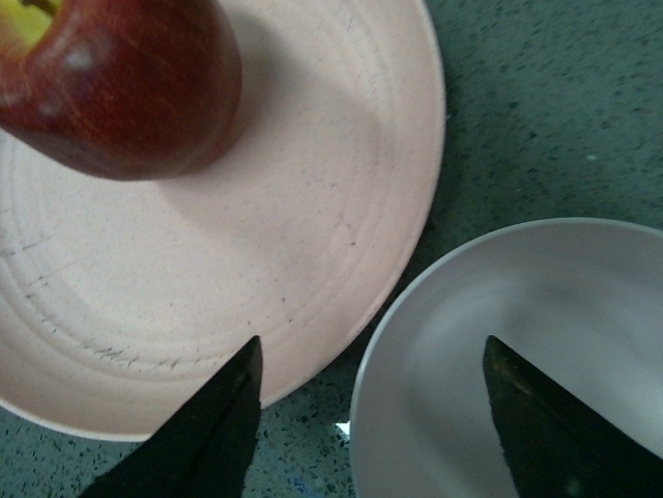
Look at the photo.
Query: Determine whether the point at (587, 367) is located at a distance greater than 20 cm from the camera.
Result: no
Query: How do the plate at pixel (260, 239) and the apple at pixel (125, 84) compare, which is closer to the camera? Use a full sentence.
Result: Of the plate at pixel (260, 239) and the apple at pixel (125, 84), the lower depth value goes to the apple.
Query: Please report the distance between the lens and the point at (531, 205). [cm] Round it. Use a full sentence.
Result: The point at (531, 205) sits 16 cm from the camera.
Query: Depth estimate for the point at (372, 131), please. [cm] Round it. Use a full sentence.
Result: The point at (372, 131) sits 17 cm from the camera.
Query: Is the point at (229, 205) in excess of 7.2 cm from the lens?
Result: yes
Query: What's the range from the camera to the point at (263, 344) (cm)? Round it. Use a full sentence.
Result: In camera coordinates, the point at (263, 344) has a depth of 16 cm.
